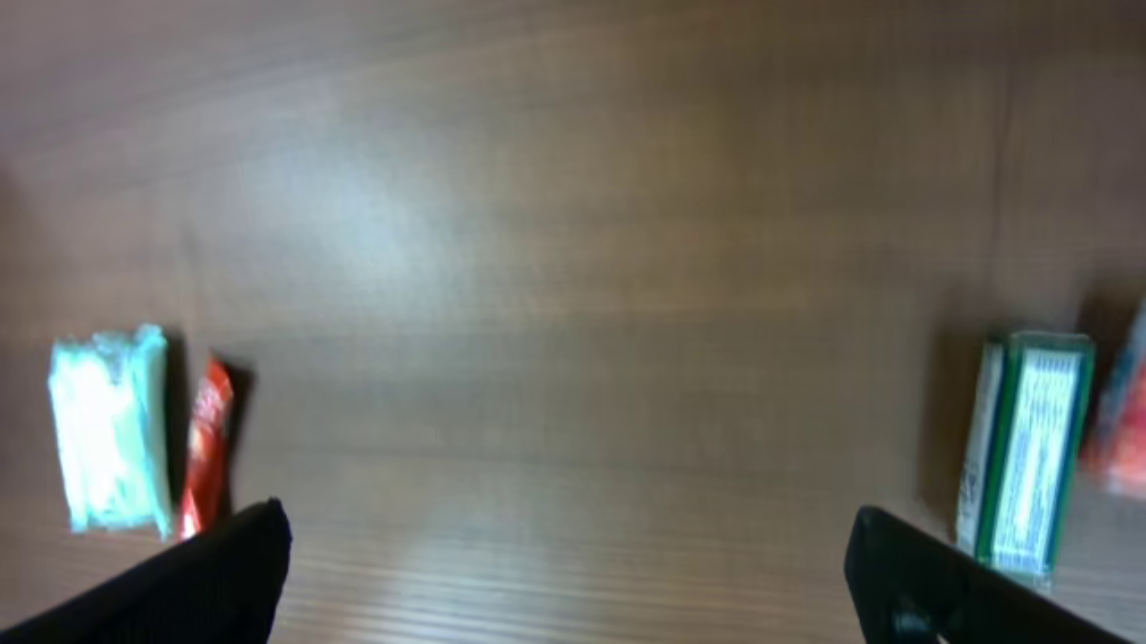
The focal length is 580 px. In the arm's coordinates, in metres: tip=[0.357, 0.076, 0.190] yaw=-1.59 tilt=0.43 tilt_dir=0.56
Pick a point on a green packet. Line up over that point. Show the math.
Green packet: pixel (1035, 369)
Spot straight below the gripper: (668, 363)
Offset right in the picture ≈ 0.139 m
Offset up in the picture ≈ 0.009 m
Picture right, in the arm's axes = (cos(yaw), sin(yaw)) = (cos(-1.59), sin(-1.59)) = (-0.019, -1.000)
Picture up, in the arm's axes = (-sin(yaw), cos(yaw)) = (1.000, -0.019)
Move = offset right * picture right + offset up * picture up = 0.139 * (-0.019, -1.000) + 0.009 * (1.000, -0.019) = (0.006, -0.139) m
Target = tip + move = (0.357, 0.076) + (0.006, -0.139) = (0.363, -0.063) m
Distance to move = sqrt(0.006^2 + (-0.139)^2) = 0.139 m
Lined up already (within 0.02 m)? 0.139 >= 0.02, so no
